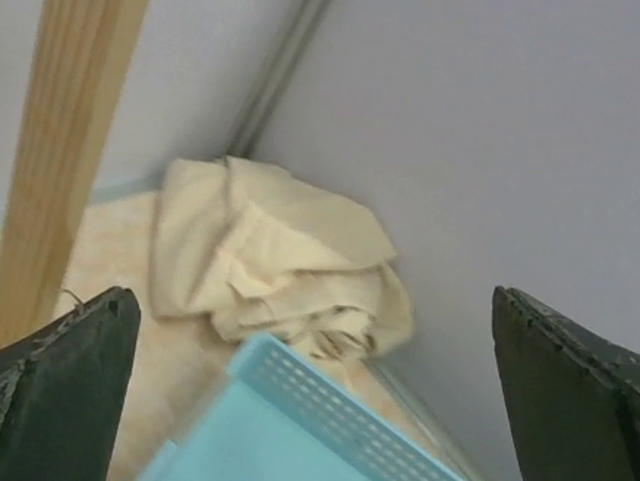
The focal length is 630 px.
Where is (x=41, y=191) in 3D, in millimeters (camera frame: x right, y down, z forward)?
(-154, -27, 347)

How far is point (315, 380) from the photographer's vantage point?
0.63 metres

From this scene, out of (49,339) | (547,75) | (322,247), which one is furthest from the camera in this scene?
(322,247)

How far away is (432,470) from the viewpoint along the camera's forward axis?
62.5cm

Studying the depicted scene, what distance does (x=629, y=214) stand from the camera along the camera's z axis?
60.8 cm

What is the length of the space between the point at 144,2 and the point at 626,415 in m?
0.24

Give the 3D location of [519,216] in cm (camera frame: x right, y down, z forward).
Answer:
(21.4, -2.6, 68.1)

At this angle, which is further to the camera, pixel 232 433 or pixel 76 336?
pixel 232 433

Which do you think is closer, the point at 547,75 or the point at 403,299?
the point at 547,75

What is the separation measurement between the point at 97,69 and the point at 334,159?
556mm

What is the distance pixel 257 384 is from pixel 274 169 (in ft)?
1.00

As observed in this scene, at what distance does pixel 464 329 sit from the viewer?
2.509 feet

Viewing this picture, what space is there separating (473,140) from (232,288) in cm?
30.9

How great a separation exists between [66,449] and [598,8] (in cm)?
60.7

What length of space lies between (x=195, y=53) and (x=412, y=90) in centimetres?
25.0

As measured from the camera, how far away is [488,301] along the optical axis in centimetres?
73.5

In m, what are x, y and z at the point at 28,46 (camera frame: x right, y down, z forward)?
(-0.261, -0.173, 0.555)

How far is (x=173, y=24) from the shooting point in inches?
25.63

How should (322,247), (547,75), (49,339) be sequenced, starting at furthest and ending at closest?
(322,247) → (547,75) → (49,339)

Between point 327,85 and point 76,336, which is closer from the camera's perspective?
point 76,336

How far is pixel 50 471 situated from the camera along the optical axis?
4.03 inches

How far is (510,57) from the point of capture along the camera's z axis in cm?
63.9

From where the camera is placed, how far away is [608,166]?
0.61 meters
